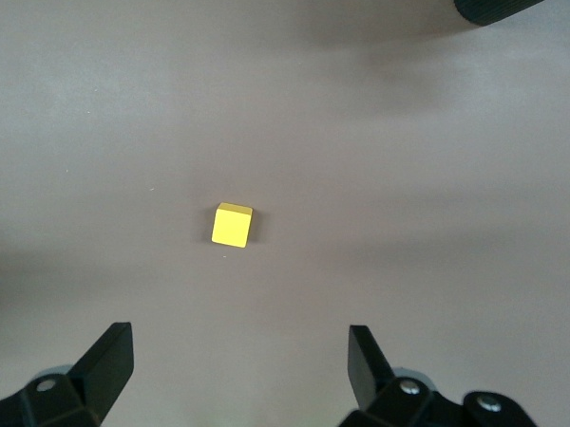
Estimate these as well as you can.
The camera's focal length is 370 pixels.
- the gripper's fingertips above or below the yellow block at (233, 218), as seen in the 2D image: Below.
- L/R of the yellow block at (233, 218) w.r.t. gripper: Left.
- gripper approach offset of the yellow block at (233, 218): 0.36 m.
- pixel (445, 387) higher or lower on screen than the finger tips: Lower.
